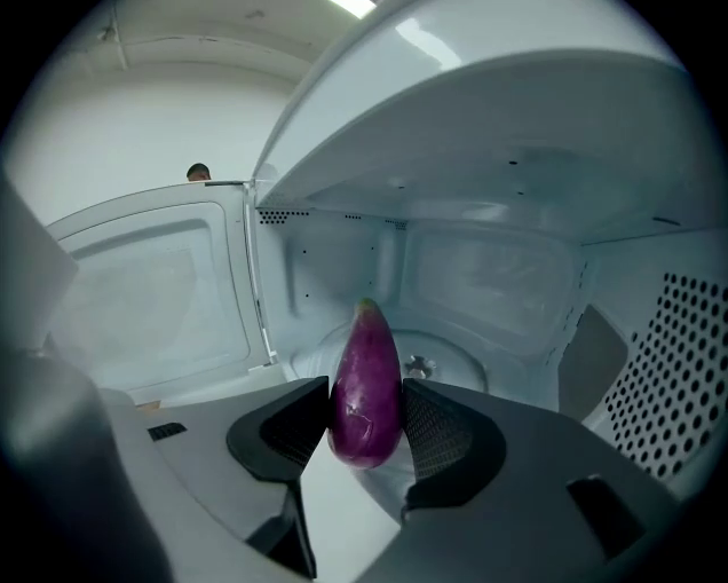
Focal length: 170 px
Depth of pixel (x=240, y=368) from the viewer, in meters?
0.202 meters

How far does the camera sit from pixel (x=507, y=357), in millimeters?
189 millimeters

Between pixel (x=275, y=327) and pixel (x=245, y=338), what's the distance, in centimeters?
4.3 centimeters

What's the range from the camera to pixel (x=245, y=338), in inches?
7.8 inches

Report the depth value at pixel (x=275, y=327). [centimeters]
21.6 centimeters

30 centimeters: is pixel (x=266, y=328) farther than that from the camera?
nope

